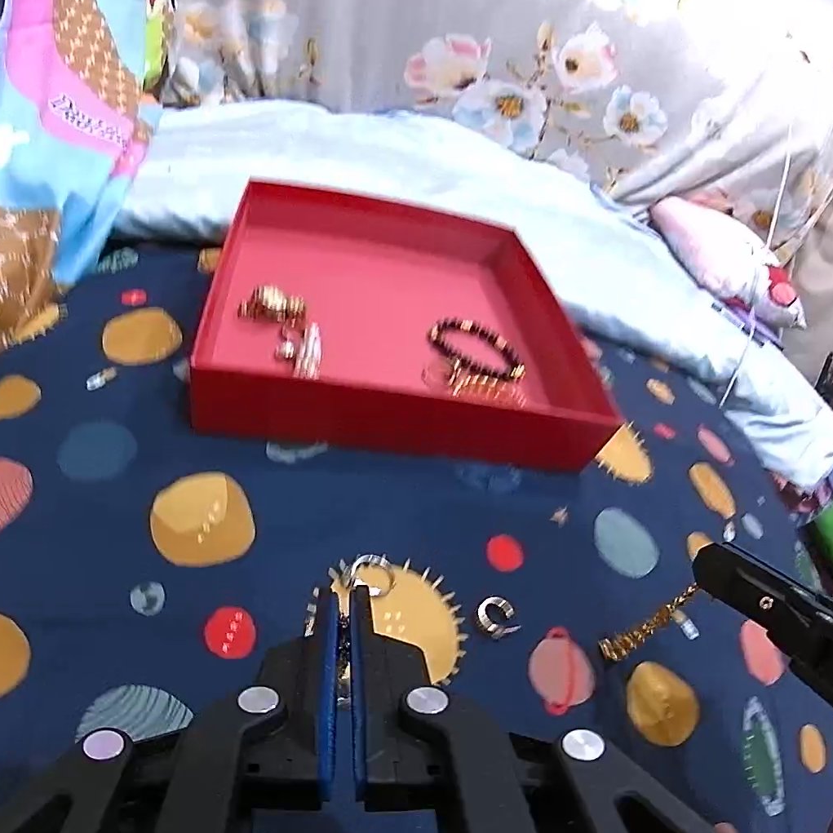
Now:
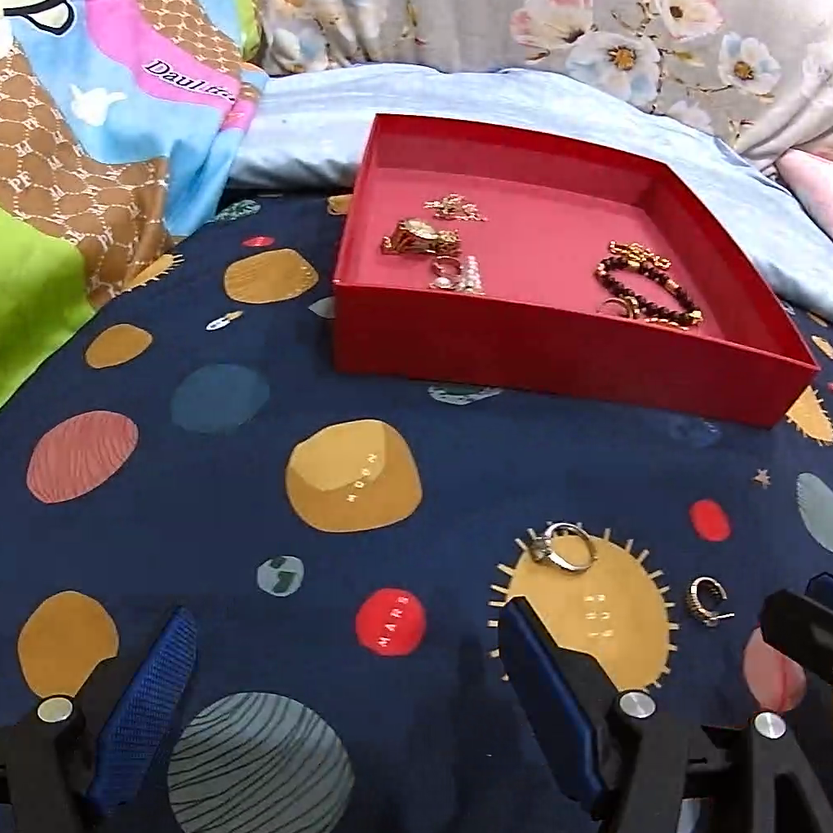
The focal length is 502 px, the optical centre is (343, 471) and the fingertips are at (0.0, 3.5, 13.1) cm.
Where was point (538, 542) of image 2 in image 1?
[346, 571]
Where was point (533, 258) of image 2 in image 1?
[373, 321]
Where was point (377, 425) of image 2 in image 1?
[221, 478]
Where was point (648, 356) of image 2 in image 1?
[457, 421]
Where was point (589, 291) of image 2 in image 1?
[421, 352]
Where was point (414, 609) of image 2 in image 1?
[247, 623]
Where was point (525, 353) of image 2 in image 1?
[349, 418]
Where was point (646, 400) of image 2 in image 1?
[458, 453]
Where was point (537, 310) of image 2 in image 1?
[353, 387]
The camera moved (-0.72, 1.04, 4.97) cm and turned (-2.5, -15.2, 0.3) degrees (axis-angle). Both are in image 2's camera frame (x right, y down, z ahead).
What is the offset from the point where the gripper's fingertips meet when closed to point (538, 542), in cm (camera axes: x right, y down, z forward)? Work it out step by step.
Same point in image 1: (346, 571)
Lens distortion: too large to triangulate
Depth ≈ 15.7 cm
Right of the camera ≈ 6.5 cm
Down from the camera ≈ 2.4 cm
From the fingertips = (right, down, depth) − fingertips = (6.5, 2.4, 15.7) − (0.0, 3.5, 13.1) = (6.5, -1.1, 2.6) cm
Would the fingertips close on that exact spot? no
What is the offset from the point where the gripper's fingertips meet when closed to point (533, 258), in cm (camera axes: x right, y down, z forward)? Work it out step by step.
Same point in image 1: (373, 321)
Lens distortion: too large to triangulate
Depth ≈ 27.0 cm
Right of the camera ≈ 11.6 cm
Down from the camera ≈ -13.0 cm
From the fingertips = (right, down, depth) − fingertips = (11.6, -13.0, 27.0) − (0.0, 3.5, 13.1) = (11.6, -16.5, 13.9) cm
Would the fingertips close on that exact spot? no
